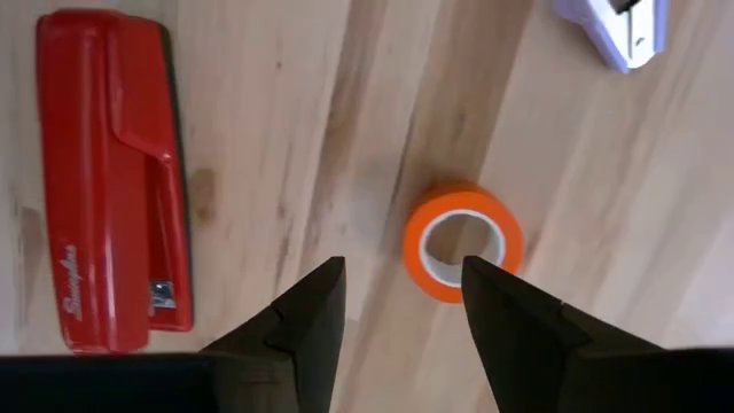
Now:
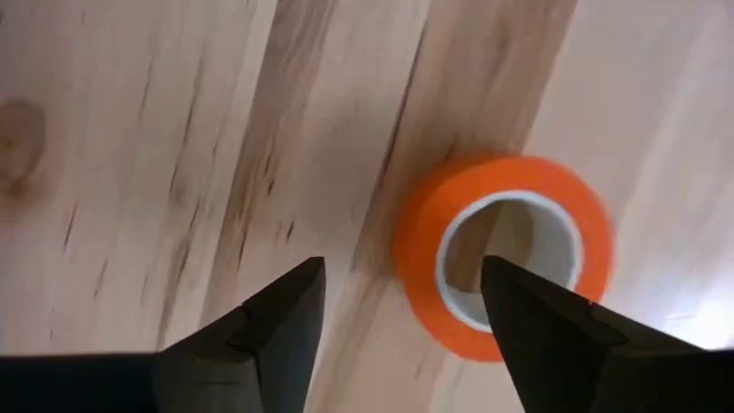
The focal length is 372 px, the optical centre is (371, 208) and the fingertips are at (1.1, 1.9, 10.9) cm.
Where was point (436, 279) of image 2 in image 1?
[421, 258]
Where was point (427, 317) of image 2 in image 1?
[418, 279]
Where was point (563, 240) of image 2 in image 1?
[494, 239]
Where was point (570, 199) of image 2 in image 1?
[498, 217]
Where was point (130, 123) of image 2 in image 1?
[255, 175]
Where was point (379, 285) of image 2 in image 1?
[395, 259]
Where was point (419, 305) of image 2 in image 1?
[413, 273]
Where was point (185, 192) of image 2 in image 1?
[285, 211]
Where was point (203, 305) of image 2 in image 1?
[298, 269]
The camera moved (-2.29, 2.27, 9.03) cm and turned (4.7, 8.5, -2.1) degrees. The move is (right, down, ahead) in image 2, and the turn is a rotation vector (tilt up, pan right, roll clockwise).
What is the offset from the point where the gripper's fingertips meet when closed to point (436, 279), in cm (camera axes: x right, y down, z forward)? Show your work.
In image 1: (421, 258)
Lens distortion: small
Corrected for the turn = (421, 258) rotated by (-4.7, -8.5, 2.1) degrees = (363, 290)
Disparity in x = 363 - 436 = -73 px
Pixels from centre = 363 - 371 = -8 px
Depth = (focal length · move right - pixels from centre · move ahead) / disparity = (372 · (-2.29) - (-8) · 9.03) / (-73) = (-851.88 - (-72.24)) / (-73) = -779.64 / (-73) = 10.7 cm
Right of the camera = (x - centre x) · depth / focal length = (436 - 371) · 10.7 / 372 = 1.9 cm
Down from the camera = (y - centre y) · depth / focal length = (279 - 208) · 10.7 / 372 = 2.0 cm
Offset = (right, down, depth) - fingertips = (1.9, 2.0, 10.7) - (1.1, 1.9, 10.9) = (0.8, 0.1, -0.2) cm
Would closing now pinch that exact spot? yes
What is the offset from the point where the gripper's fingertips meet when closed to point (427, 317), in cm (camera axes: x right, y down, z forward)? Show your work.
In image 1: (418, 279)
Lens distortion: small
Corrected for the turn = (418, 279) rotated by (-4.7, -8.5, 2.1) degrees = (360, 311)
Disparity in x = 360 - 427 = -67 px
Pixels from centre = 360 - 371 = -11 px
Depth = (focal length · move right - pixels from centre · move ahead) / disparity = (372 · (-2.29) - (-11) · 9.03) / (-67) = (-851.88 - (-99.33)) / (-67) = -752.55 / (-67) = 11.2 cm
Right of the camera = (x - centre x) · depth / focal length = (427 - 371) · 11.2 / 372 = 1.7 cm
Down from the camera = (y - centre y) · depth / focal length = (317 - 208) · 11.2 / 372 = 3.3 cm
Offset = (right, down, depth) - fingertips = (1.7, 3.3, 11.2) - (1.1, 1.9, 10.9) = (0.6, 1.4, 0.3) cm
Would closing now pinch that exact spot? maybe
